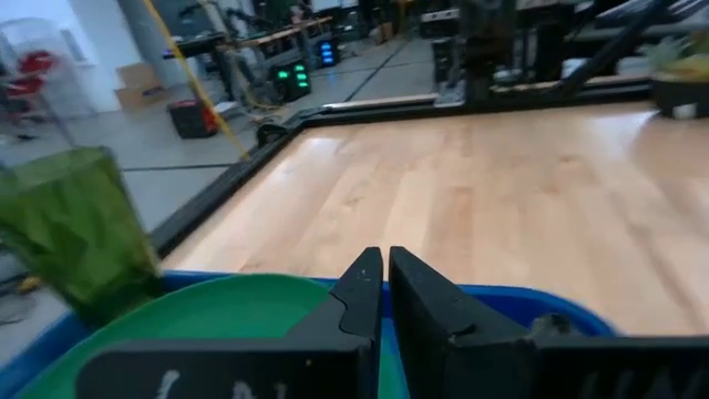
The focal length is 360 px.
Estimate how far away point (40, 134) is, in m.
4.53
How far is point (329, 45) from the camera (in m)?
4.62
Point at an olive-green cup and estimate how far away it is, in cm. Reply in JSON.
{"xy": [72, 233], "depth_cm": 24.0}
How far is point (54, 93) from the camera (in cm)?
452.3
